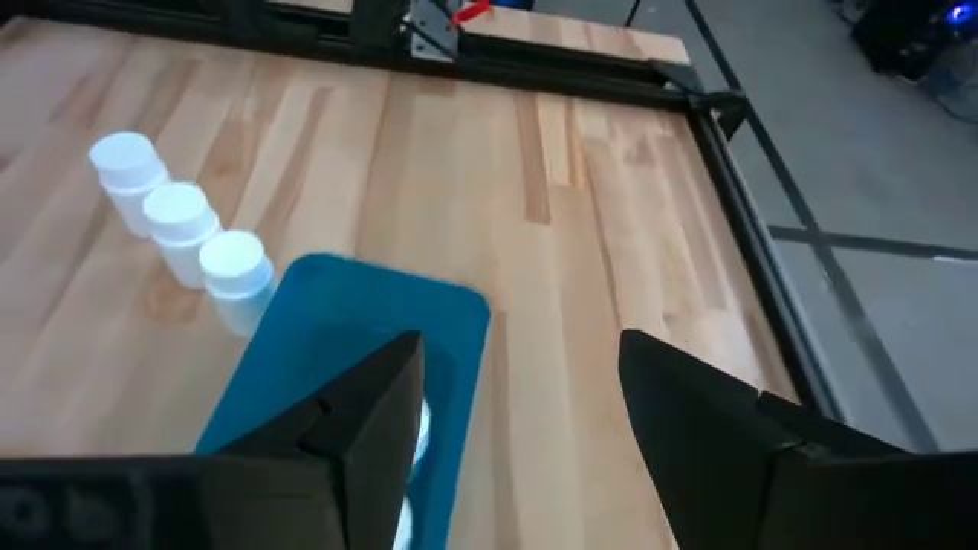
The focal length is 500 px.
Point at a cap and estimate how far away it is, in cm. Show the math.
Position in the image: (236, 265)
Edge pixels: (219, 234), (249, 294)
Apparent size = √((249 - 219)² + (294 - 234)²) = 67 px
Real size ≈ 4.2 cm
Depth = focal length · real size / apparent size = 500 · 4.2 / 67 = 31.3 cm
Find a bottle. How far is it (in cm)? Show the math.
Position in the image: (181, 216)
Edge pixels: (160, 248), (215, 217)
Apparent size = √((215 - 160)² + (248 - 217)²) = 63 px
Real size ≈ 3.9 cm
Depth = focal length · real size / apparent size = 500 · 3.9 / 63 = 31.0 cm
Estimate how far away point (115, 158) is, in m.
0.324
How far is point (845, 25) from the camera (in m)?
3.073
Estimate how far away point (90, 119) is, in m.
0.429
